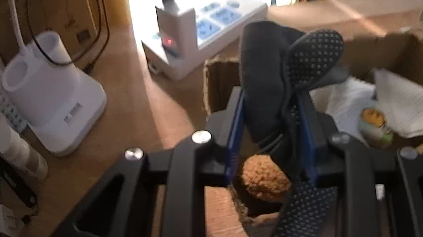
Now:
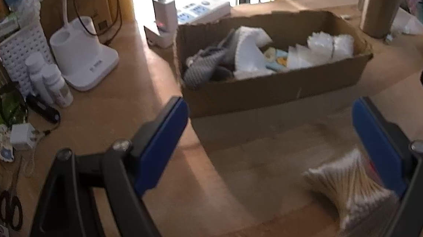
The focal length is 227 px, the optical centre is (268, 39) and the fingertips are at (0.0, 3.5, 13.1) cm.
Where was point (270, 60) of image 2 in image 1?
[353, 117]
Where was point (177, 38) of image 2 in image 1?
[208, 82]
